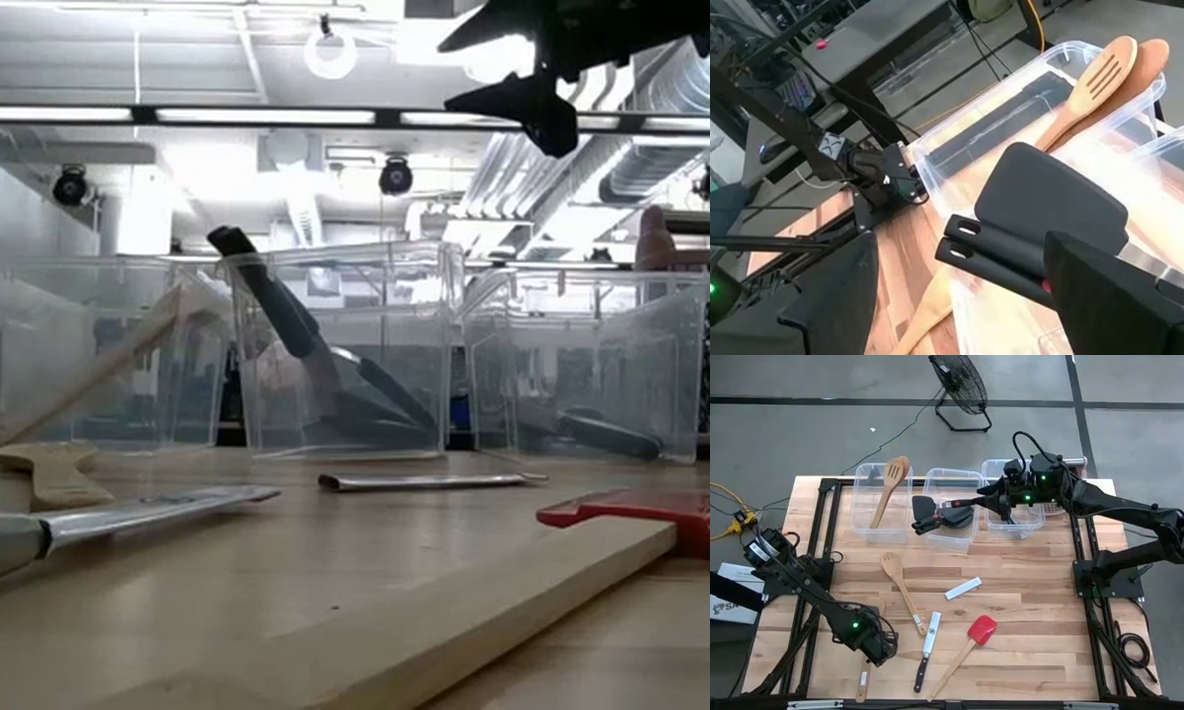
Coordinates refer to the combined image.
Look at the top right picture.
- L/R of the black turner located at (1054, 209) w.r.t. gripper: Right
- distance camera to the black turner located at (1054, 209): 316 mm
